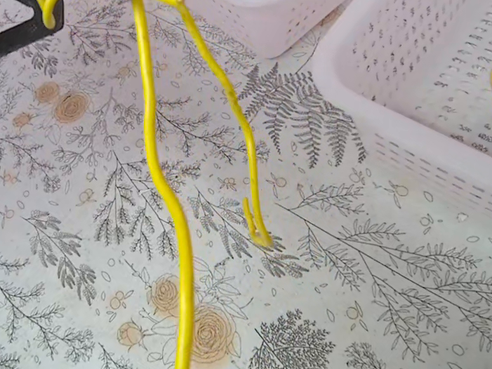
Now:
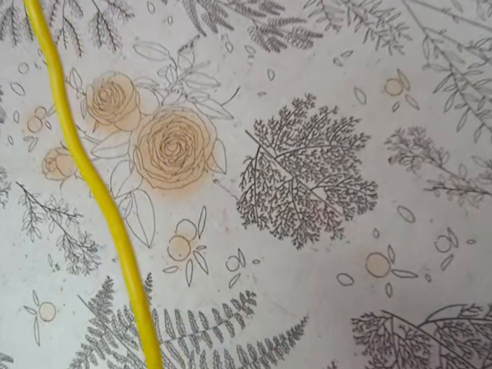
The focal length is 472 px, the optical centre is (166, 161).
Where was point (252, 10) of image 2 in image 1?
[264, 245]
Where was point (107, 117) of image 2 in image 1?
[164, 305]
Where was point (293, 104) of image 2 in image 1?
[287, 315]
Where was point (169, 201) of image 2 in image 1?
out of view
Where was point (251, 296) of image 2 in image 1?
out of view
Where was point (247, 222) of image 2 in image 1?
out of view
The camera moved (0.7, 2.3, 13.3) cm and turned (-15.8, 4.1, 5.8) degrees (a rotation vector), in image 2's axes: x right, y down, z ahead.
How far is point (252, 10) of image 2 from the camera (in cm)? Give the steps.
Same point in image 1: (264, 245)
Lens distortion: small, but non-square pixels can throw off triangulation
Depth by eye: about 23.1 cm
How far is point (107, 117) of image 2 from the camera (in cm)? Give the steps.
Same point in image 1: (164, 305)
Lens distortion: small, but non-square pixels can throw off triangulation
Depth by eye: about 23.4 cm
